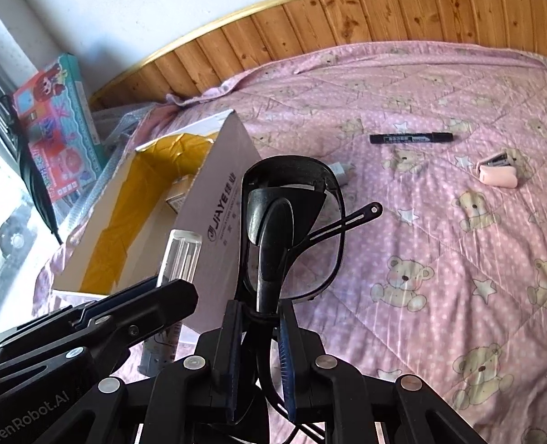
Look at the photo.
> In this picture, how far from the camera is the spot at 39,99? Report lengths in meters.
~0.650 m.
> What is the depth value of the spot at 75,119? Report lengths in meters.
~0.710 m.
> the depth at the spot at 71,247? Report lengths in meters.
~0.557 m.
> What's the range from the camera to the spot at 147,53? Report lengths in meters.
~0.722 m.
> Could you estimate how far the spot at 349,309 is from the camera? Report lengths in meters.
~0.266 m.
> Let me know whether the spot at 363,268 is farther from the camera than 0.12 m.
Yes.
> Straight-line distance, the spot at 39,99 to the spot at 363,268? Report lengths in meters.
~1.096 m.
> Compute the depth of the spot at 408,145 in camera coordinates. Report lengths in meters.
~0.380 m.
